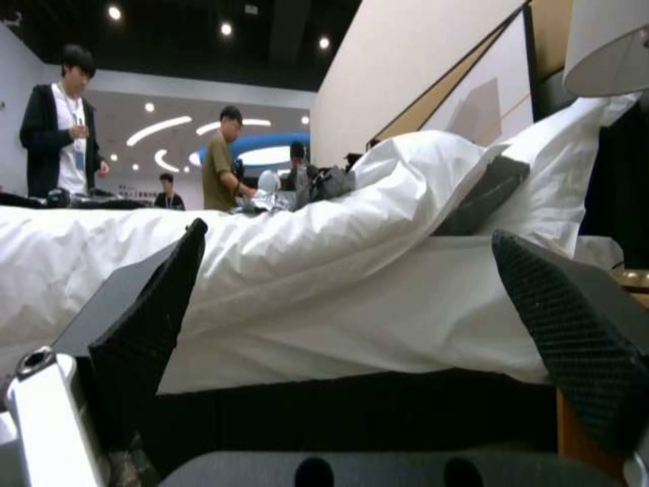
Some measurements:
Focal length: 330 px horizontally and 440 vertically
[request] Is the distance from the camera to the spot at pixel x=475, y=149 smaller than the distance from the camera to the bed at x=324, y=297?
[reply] Nope.
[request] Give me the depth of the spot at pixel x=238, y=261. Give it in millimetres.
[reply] 516 millimetres.
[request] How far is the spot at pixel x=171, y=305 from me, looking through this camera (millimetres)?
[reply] 92 millimetres.
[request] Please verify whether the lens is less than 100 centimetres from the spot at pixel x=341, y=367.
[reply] Yep.
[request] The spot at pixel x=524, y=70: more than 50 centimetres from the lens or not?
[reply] Yep.
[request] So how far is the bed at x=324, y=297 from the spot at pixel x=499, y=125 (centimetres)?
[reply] 89.3 centimetres.
